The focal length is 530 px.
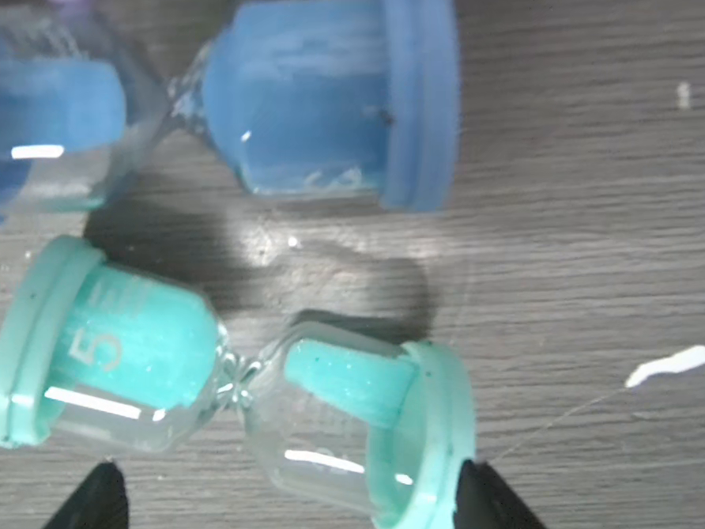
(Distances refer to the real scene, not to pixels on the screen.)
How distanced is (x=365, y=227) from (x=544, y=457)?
90mm

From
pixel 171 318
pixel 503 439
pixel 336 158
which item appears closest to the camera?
pixel 336 158

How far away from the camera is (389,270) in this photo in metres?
0.144

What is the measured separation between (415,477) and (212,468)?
79mm

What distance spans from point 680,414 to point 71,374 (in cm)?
16.5

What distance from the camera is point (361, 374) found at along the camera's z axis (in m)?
0.131

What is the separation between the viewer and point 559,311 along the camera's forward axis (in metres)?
0.151

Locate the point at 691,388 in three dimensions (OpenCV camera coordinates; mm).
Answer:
(95, 31, 165)

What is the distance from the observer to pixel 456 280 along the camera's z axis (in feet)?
0.478

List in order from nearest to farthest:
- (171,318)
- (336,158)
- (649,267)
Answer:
(336,158) < (171,318) < (649,267)

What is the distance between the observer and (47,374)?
11.2 cm

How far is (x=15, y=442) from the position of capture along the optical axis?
0.118 meters

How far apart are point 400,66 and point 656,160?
0.082 metres

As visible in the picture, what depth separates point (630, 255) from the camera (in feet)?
0.476

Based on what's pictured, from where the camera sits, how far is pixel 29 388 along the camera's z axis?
0.361 feet

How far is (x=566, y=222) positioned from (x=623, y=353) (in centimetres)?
4.3

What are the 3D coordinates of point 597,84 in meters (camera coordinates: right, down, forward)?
(0.056, -0.040, 0.124)

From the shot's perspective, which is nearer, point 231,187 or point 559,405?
point 231,187

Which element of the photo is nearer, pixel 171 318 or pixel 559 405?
pixel 171 318

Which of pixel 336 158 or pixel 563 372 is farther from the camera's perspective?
pixel 563 372

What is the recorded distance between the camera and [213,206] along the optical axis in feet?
0.436

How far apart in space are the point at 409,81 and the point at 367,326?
7.9cm

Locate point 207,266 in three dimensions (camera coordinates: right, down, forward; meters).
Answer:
(-0.039, 0.000, 0.141)
